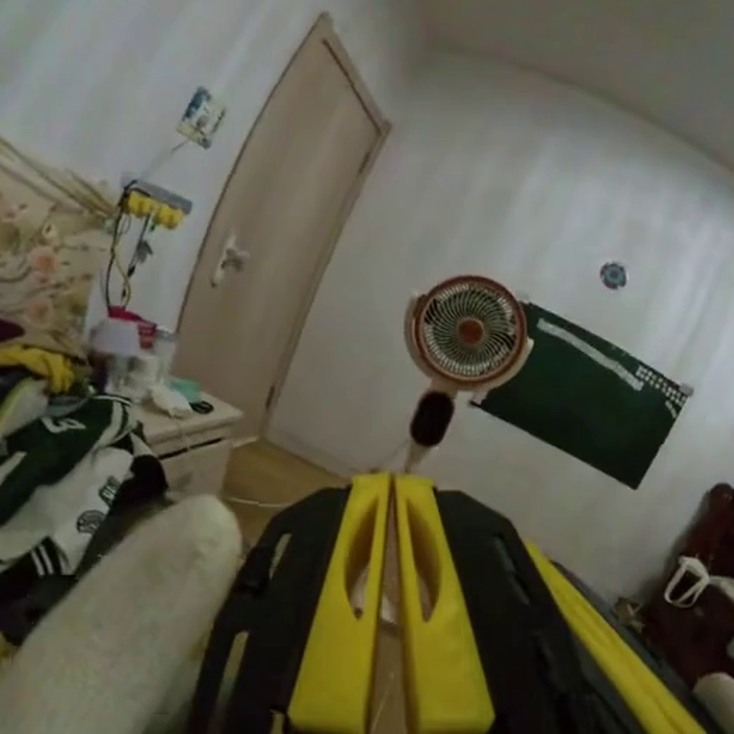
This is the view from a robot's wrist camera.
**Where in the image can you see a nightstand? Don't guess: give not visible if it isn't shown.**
[189, 436]

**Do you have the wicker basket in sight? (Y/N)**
N

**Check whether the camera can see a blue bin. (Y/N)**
N

